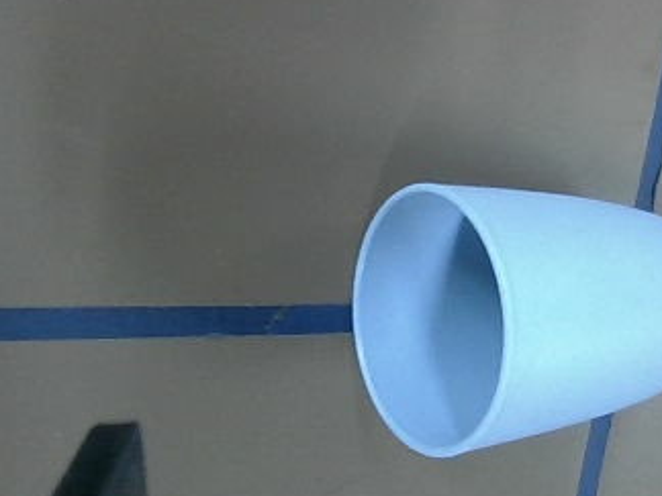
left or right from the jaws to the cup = right
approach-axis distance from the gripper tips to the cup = 89 mm
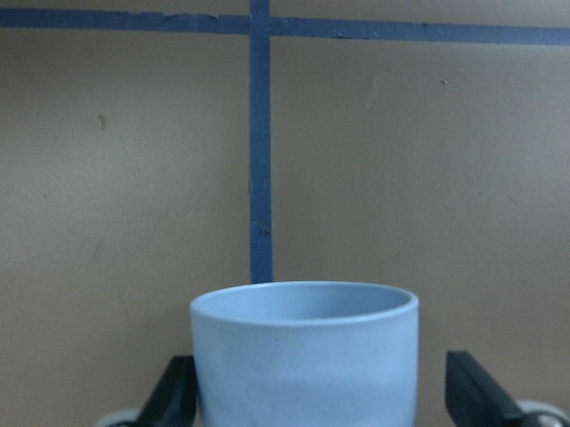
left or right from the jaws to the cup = left
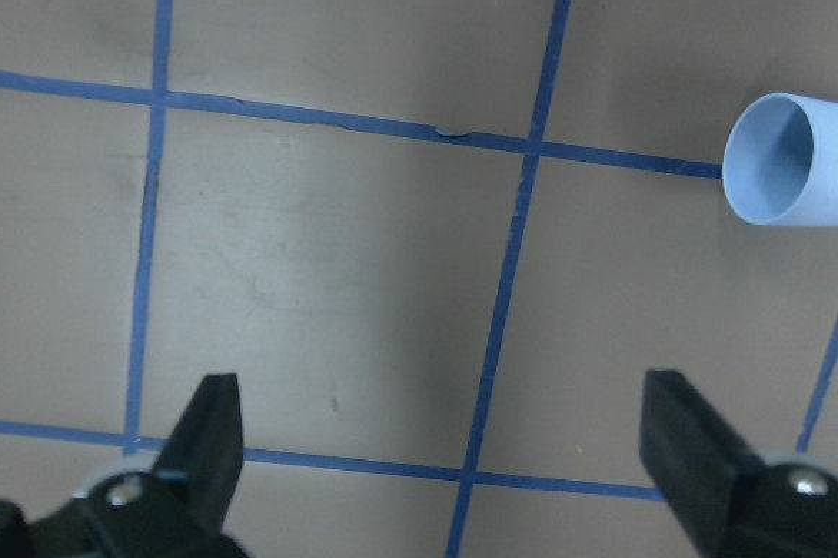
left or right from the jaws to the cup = right
